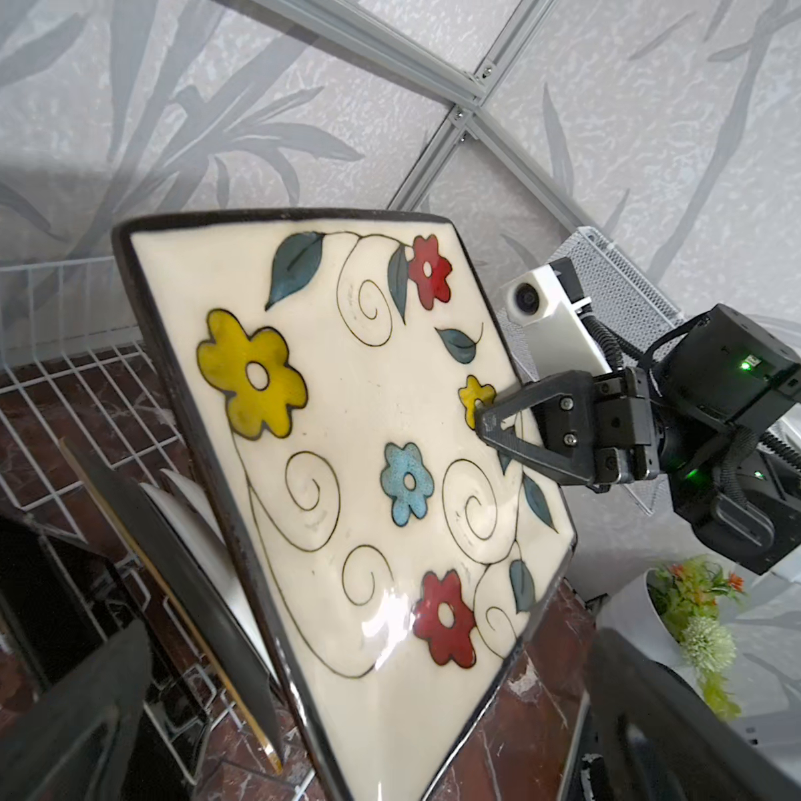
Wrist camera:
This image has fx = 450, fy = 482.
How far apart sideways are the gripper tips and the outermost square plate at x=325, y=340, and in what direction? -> 1.5 centimetres to the left, roughly.
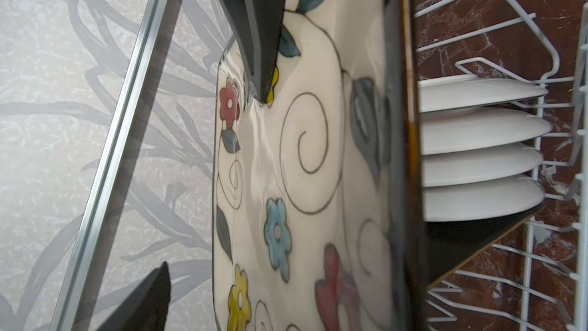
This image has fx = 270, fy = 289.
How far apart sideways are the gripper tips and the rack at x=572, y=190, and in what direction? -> 27.1 centimetres to the right, roughly.
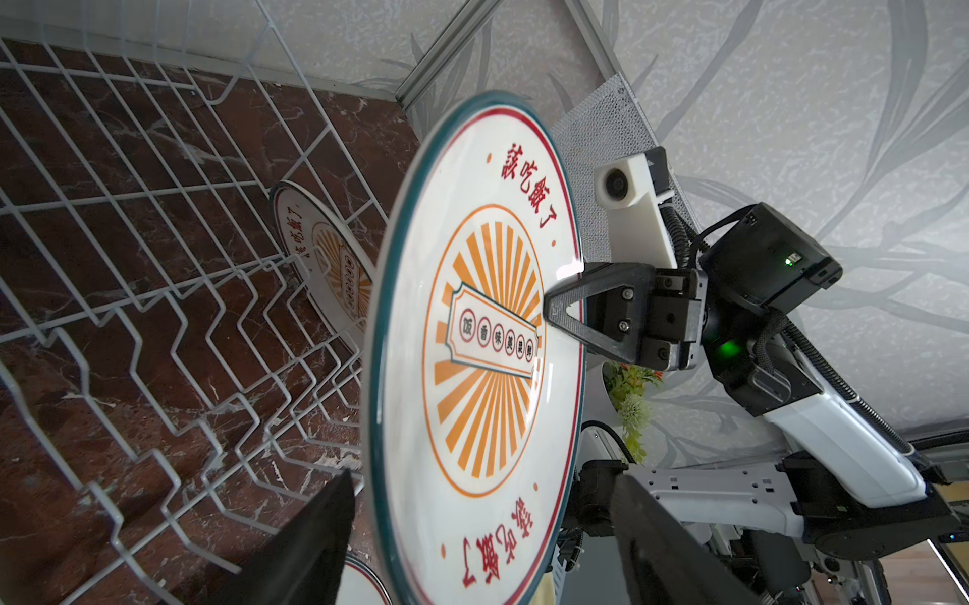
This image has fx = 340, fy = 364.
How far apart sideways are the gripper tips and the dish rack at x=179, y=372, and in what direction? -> 25.4 centimetres to the left, roughly.
